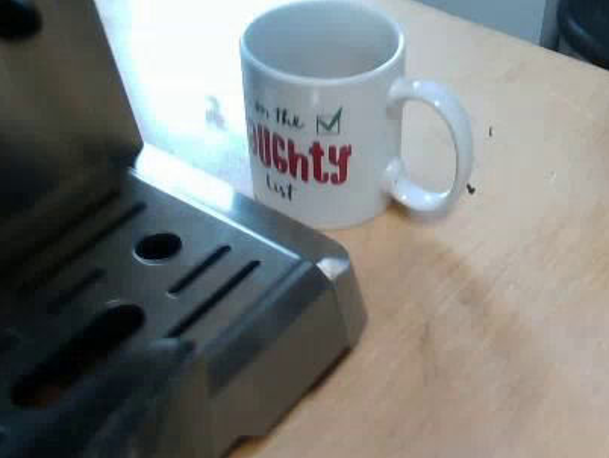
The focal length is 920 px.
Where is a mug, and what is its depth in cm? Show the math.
Location: (324, 114)
Endpoints: (246, 121), (454, 98)
Apparent size = √((454 - 246)² + (121 - 98)²) = 209 px
True size ≈ 10.3 cm
Depth = focal length · true size / apparent size = 920 · 10.3 / 209 = 45.3 cm
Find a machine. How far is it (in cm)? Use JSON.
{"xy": [14, 78], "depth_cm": 35.7}
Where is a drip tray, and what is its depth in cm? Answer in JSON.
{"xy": [165, 275], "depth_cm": 36.6}
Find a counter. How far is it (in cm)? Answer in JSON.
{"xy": [590, 305], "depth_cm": 45.1}
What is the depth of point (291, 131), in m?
0.436
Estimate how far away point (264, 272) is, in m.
0.371
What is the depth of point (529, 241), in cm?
48.4
